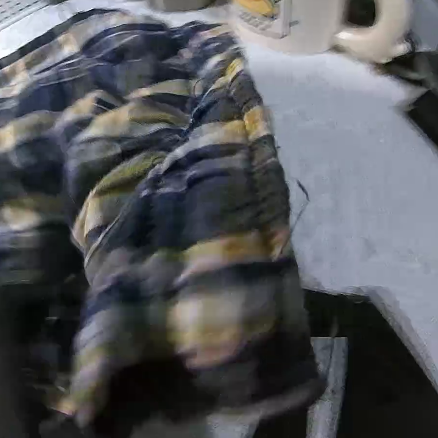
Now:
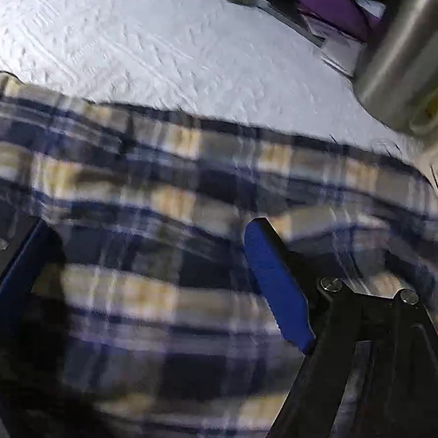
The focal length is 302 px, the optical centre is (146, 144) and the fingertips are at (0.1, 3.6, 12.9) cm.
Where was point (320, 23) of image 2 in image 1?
out of view
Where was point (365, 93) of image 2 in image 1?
[158, 2]
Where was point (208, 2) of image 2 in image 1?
[36, 14]
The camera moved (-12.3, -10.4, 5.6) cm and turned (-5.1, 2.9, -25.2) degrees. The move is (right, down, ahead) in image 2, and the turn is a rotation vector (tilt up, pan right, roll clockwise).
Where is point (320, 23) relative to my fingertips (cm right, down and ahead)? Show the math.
Match in image 1: out of view, so can't triangulate
Depth ~ 24.8 cm
Right of the camera ~ 17.6 cm
Down from the camera ~ -12.2 cm
From the fingertips = (right, down, depth) - fingertips = (17.6, -12.2, 24.8) - (0.1, 3.6, 12.9) = (17.5, -15.8, 11.9) cm
Between the fingers? no
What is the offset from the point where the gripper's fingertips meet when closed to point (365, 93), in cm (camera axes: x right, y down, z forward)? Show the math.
Match in image 1: (158, 2)
Lens distortion: too large to triangulate
Depth ~ 19.5 cm
Right of the camera ~ 17.9 cm
Down from the camera ~ -4.1 cm
From the fingertips = (right, down, depth) - fingertips = (17.9, -4.1, 19.5) - (0.1, 3.6, 12.9) = (17.8, -7.7, 6.6) cm
Between the fingers? no
